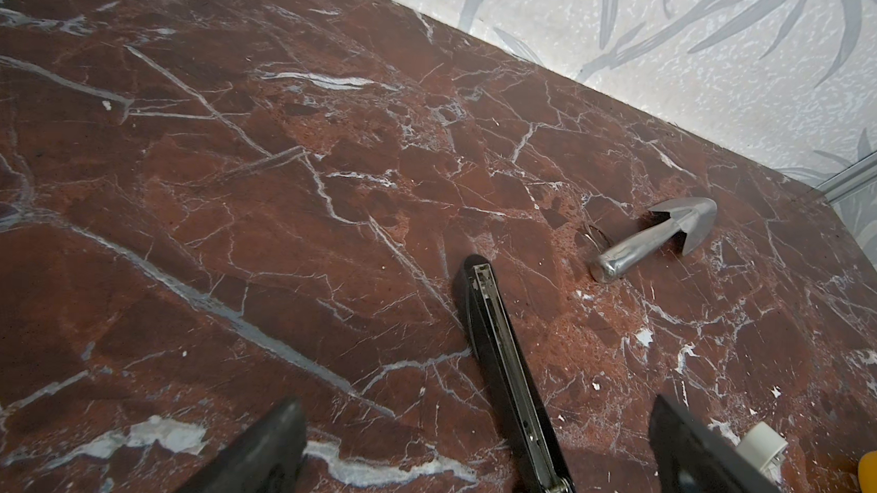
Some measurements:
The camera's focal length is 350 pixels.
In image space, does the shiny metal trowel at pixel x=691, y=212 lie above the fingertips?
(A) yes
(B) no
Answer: (A) yes
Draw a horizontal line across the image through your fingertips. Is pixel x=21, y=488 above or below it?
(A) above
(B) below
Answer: (B) below
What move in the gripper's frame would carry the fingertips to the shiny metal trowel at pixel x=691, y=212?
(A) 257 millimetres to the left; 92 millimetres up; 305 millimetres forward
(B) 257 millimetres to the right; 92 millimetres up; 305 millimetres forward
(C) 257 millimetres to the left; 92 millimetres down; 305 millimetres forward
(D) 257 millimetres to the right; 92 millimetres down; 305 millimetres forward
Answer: (D) 257 millimetres to the right; 92 millimetres down; 305 millimetres forward
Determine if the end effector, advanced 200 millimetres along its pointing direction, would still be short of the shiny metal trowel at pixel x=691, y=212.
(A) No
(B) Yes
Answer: (B) Yes
